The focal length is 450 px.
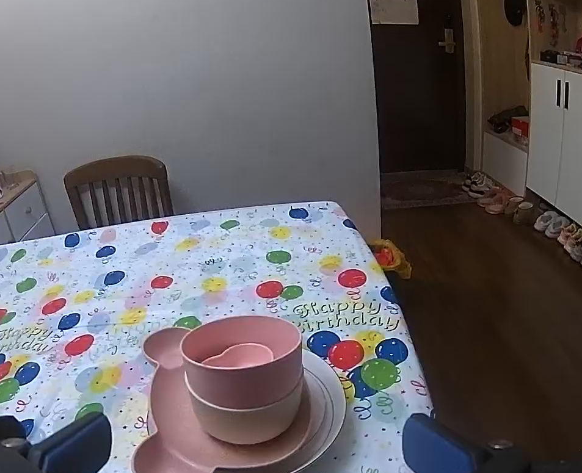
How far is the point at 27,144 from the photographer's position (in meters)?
1.465

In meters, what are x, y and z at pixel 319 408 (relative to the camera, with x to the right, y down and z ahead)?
(0.028, 0.161, 0.409)

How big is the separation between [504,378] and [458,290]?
0.563 meters

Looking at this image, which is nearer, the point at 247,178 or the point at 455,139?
the point at 247,178

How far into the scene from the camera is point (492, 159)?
294.3cm

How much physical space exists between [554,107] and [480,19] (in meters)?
0.993

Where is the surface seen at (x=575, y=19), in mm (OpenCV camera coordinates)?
(1693, -1367, 2104)

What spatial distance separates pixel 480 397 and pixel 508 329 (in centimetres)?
41.1

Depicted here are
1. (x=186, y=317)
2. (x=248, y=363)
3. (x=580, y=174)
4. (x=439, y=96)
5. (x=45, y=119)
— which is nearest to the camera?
(x=248, y=363)

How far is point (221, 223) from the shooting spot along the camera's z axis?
911mm

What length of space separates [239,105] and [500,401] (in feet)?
4.313

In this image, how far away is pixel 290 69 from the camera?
1.476m

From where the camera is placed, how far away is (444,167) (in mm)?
3314

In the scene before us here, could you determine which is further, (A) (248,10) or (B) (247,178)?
(B) (247,178)

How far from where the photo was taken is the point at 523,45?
2751 mm

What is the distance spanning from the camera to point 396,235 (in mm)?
2447

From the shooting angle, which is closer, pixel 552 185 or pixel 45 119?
pixel 45 119

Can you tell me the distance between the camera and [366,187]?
167.8cm

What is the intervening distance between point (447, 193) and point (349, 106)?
1.602 metres

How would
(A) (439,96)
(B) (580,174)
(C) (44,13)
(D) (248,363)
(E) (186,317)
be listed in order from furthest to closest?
(A) (439,96), (B) (580,174), (C) (44,13), (E) (186,317), (D) (248,363)

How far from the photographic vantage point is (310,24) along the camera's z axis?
1417 millimetres

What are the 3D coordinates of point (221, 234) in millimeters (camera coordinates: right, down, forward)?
(-131, -5, 866)

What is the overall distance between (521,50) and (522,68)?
12.8 cm
